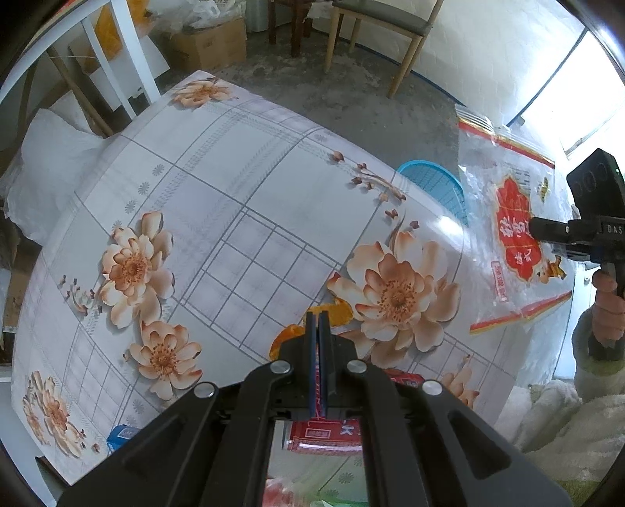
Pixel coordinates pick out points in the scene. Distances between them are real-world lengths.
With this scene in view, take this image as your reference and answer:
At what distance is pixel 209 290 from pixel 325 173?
0.15m

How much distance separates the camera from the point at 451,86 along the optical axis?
92.2 centimetres

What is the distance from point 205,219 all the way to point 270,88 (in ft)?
3.26

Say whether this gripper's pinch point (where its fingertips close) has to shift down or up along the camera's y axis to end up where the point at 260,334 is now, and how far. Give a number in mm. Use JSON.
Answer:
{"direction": "down", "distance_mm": 22}

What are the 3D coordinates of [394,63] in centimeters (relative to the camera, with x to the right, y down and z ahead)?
(49.6, -120.2, 101.2)

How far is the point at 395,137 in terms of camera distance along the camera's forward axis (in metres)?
0.84

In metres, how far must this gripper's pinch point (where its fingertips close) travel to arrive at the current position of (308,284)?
0.06

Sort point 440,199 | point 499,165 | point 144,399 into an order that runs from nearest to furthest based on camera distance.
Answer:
point 499,165 < point 144,399 < point 440,199

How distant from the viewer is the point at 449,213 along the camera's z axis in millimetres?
235

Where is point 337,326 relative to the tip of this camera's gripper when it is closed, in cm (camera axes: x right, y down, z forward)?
(2.0, 1.6, 5.4)

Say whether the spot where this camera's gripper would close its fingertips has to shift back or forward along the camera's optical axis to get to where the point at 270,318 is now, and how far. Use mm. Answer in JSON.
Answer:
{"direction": "forward", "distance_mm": 52}

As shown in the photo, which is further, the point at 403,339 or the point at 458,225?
the point at 458,225

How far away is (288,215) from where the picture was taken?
0.659ft

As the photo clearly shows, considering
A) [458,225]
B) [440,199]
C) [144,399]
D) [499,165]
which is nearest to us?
[499,165]

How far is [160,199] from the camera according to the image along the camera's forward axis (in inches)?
7.67

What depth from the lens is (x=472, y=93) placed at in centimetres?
86.7

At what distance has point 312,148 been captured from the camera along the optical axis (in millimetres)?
220

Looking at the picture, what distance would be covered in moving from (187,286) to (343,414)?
0.16 meters

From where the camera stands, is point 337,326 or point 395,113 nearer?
point 337,326

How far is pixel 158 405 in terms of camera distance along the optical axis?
15.3 cm

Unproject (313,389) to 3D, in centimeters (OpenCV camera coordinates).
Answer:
(0.0, 4.4, 7.5)

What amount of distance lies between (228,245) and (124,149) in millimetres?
205

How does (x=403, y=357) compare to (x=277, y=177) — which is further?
(x=277, y=177)

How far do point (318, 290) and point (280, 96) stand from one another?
99.0 cm

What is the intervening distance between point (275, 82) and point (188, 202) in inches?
40.20

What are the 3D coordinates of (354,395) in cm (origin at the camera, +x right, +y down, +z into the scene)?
(1.4, 4.5, 7.2)

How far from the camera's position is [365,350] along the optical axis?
0.18 metres
